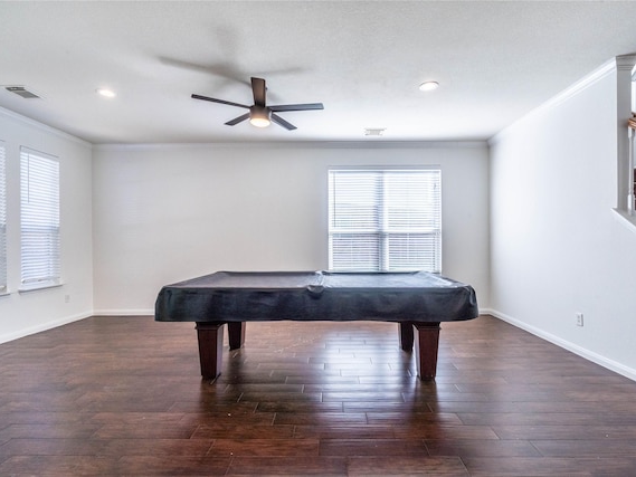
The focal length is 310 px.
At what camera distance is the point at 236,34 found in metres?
2.19

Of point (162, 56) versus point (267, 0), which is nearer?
point (267, 0)

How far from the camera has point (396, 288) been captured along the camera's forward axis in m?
2.28

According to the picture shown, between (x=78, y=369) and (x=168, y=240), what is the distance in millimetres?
2283

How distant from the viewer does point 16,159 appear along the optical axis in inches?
149

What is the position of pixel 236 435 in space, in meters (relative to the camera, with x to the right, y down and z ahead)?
(-0.45, 1.10, 1.78)

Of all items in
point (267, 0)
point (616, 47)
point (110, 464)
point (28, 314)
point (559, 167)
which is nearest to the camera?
point (110, 464)

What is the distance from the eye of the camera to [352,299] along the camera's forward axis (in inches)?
89.1

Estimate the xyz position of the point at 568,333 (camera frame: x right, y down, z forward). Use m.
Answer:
(2.46, 0.93, 2.95)

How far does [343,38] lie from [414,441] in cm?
260

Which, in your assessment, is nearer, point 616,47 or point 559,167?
point 616,47

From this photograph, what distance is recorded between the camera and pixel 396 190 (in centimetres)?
462

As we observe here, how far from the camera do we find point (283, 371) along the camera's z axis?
104 inches

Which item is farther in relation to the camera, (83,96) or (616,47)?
(83,96)

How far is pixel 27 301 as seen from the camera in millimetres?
3860

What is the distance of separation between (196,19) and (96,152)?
12.2 ft

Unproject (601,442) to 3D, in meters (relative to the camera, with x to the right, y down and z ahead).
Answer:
(1.50, 1.08, 1.58)

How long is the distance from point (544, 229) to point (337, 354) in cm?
262

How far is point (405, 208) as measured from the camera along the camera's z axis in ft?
15.1

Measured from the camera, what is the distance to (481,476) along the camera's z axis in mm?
1400

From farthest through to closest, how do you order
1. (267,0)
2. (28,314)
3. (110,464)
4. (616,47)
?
(28,314) → (616,47) → (267,0) → (110,464)

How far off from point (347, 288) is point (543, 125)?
2.96 meters

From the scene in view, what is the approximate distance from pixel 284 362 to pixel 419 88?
2.84 m
